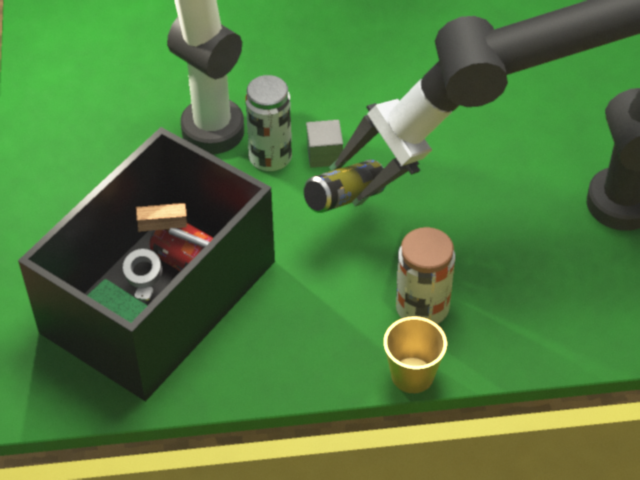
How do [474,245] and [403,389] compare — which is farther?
[474,245]

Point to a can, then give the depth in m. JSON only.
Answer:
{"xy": [340, 186], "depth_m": 1.982}

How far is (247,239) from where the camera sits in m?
1.955

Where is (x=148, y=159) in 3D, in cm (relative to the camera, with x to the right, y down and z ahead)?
(-24.8, -11.6, 201.0)

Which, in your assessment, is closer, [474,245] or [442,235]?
[442,235]

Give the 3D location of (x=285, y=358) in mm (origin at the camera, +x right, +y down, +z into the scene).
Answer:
(-49, 167, 1966)

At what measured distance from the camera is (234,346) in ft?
6.494

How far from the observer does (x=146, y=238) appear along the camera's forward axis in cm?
210.0

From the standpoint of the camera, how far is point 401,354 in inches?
76.73

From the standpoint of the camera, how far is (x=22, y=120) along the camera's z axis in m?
2.259

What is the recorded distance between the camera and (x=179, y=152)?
6.602 feet

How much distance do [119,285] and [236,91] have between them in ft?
1.415

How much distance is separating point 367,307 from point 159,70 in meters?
0.596

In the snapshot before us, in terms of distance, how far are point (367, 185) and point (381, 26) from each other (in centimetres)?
47.0

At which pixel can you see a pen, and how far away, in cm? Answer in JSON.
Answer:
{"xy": [187, 237], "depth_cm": 199.7}

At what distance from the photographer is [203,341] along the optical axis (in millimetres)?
1985

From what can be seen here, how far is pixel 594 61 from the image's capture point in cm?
233.7

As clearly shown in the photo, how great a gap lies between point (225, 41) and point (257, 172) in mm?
234
